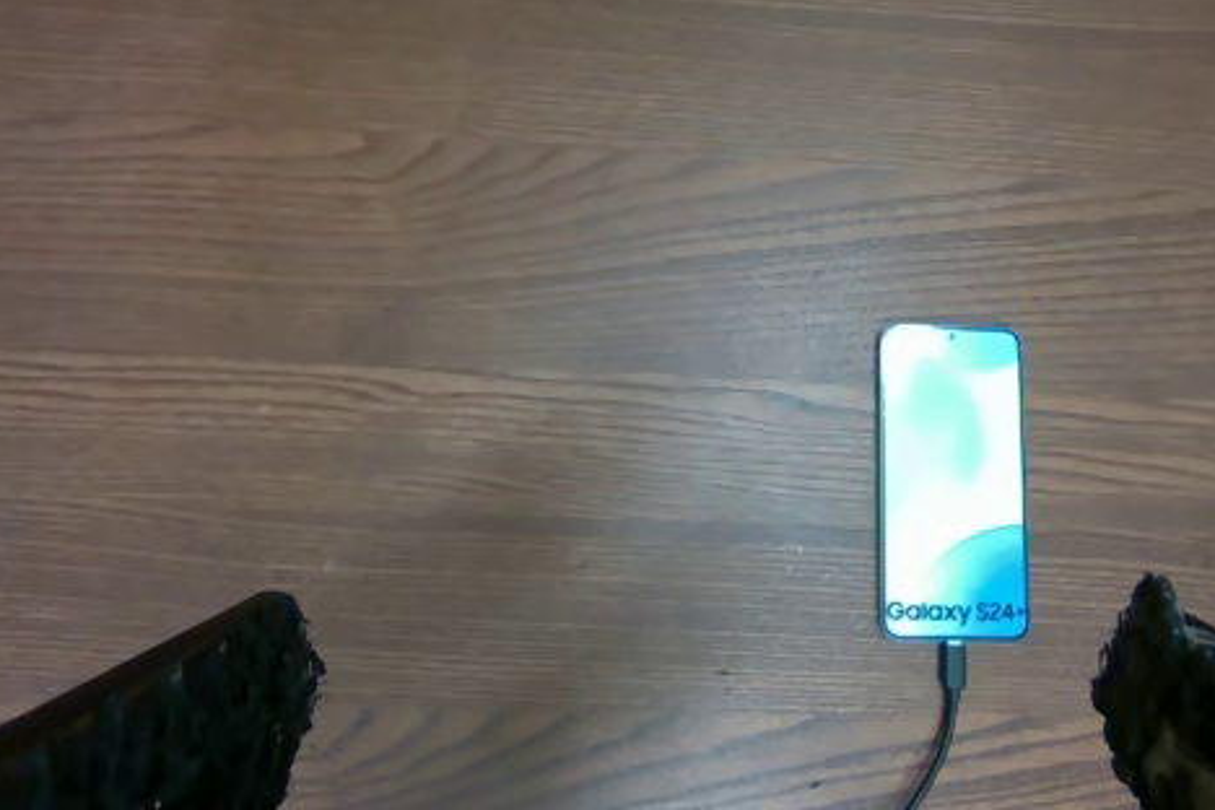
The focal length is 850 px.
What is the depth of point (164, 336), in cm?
41.7
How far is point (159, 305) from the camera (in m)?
0.420
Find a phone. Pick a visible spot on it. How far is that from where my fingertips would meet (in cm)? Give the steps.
Where the fingertips would meet: at (715, 642), depth ~ 9.5 cm
Phone: at (948, 367), depth ~ 44.1 cm
Ahead = object depth - fingertip depth = 44.1 - 9.5 = 34.6 cm
Right of the fingertips ~ 11.9 cm
Down from the fingertips ~ -2.1 cm
Total distance = sqrt(ahead**2 + right**2 + down**2) = sqrt(34.6**2 + 11.9**2 + (-2.1)**2) = 36.6 cm
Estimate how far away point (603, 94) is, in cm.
45.8
